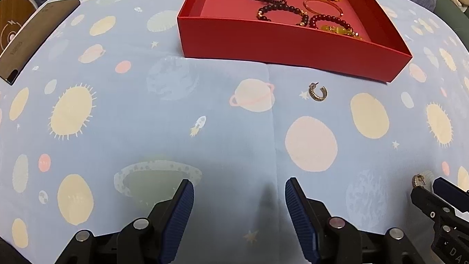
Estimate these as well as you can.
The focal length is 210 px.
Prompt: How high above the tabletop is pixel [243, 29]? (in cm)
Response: approx. 4.3cm

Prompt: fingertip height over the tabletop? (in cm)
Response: approx. 2.3cm

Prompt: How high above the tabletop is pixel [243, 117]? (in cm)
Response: approx. 0.0cm

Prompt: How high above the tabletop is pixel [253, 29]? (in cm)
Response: approx. 4.4cm

